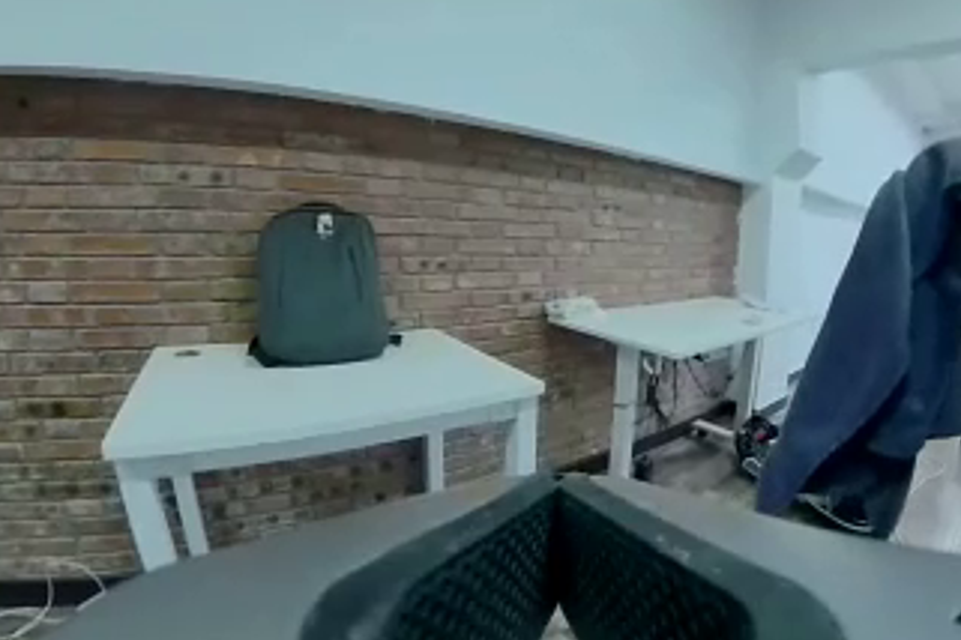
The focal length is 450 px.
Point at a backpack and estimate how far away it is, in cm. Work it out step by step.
Location: (321, 288)
Edges: (255, 285), (381, 285)
Size in pixels = 381 − 255 = 126 px
Physical size ≈ 29.7 cm
Distance from the camera = focal length × physical size ÷ size in pixels = 450 × 29.7 ÷ 126 = 106.1 cm
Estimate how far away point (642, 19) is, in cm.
171.4
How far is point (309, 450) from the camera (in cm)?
65.4
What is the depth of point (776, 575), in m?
0.063
